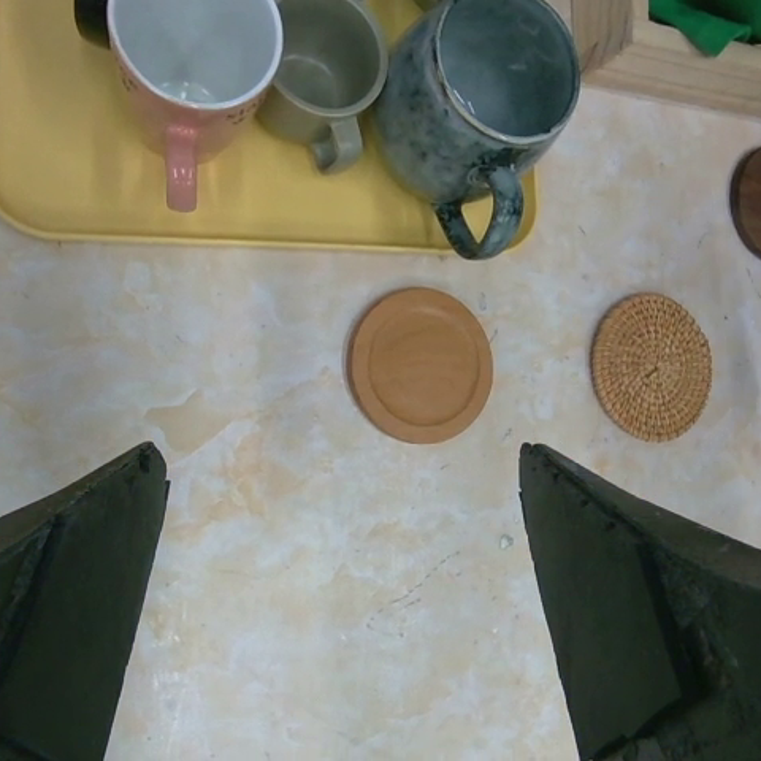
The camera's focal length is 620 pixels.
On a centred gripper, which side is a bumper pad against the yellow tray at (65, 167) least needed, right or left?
Right
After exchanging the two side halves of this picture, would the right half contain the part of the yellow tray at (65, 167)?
Yes
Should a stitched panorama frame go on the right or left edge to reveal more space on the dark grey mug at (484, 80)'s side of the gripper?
Right
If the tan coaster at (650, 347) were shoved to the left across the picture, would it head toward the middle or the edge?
The middle
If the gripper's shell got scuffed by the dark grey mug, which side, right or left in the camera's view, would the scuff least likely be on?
Left
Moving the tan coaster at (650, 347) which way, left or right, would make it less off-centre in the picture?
Left
